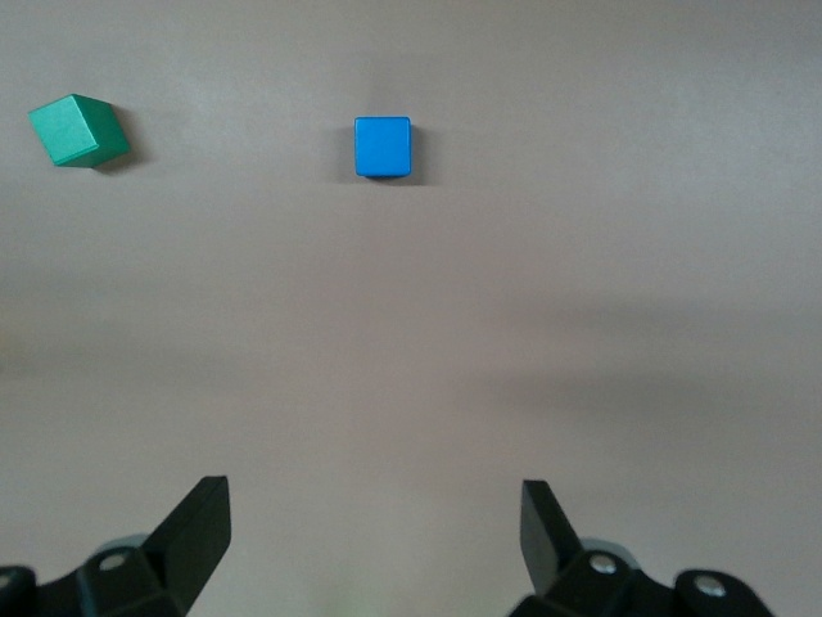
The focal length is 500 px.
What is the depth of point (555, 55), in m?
0.46
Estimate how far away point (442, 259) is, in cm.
51.2
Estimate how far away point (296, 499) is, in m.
0.59
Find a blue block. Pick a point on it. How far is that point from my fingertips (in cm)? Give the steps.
Where the fingertips would meet: pixel (381, 491), depth ~ 16.4 cm
Blue block: pixel (380, 138), depth ~ 43.6 cm
Ahead = object depth - fingertip depth = 43.6 - 16.4 = 27.2 cm
Right of the fingertips ~ -1.9 cm
Down from the fingertips ~ -21.1 cm
Distance = sqrt(ahead**2 + right**2 + down**2) = sqrt(27.2**2 + (-1.9)**2 + (-21.1)**2) = 34.5 cm
